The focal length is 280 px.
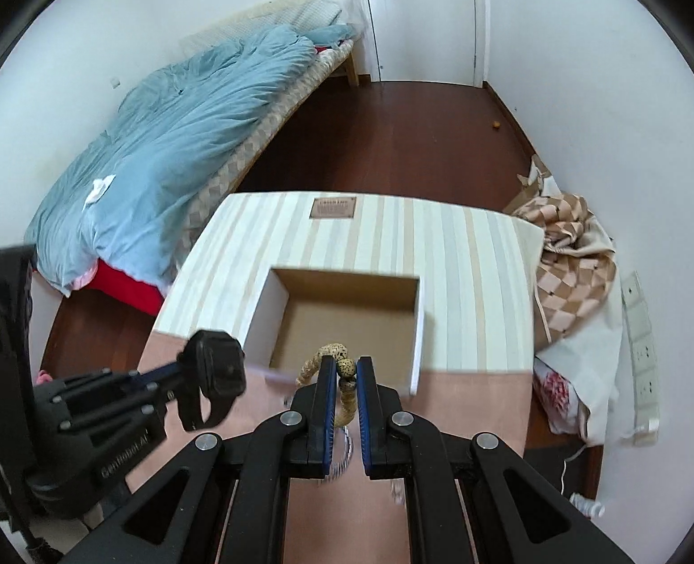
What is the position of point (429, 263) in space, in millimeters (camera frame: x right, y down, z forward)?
(114, -27, 371)

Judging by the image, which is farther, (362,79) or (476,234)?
(362,79)

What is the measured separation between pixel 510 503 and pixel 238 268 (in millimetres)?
442

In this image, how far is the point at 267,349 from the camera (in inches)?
12.60

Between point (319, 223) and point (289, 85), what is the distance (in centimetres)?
76.5

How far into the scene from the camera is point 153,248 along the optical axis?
0.427m

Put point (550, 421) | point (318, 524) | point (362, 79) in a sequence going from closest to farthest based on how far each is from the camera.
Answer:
point (318, 524)
point (550, 421)
point (362, 79)

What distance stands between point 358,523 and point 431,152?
1.415m

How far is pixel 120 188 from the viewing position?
1.294 ft

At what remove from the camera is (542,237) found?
0.398 m

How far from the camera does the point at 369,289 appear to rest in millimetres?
320

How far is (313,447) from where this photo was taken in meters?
0.065

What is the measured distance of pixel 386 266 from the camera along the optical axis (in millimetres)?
378

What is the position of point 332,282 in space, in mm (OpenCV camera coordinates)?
(-16, 0, 322)

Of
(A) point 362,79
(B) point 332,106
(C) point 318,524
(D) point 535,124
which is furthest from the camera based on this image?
(A) point 362,79

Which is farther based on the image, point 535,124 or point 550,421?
point 535,124

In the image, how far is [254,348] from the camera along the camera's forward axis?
11.48 inches

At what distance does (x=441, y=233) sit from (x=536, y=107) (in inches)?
49.20

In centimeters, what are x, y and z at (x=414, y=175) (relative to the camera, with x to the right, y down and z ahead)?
(30.0, -47.7, 114.1)

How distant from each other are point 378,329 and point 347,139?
52.88 inches

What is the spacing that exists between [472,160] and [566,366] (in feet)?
3.421

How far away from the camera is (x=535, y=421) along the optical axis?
56.2 centimetres

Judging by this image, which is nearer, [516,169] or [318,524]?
[318,524]
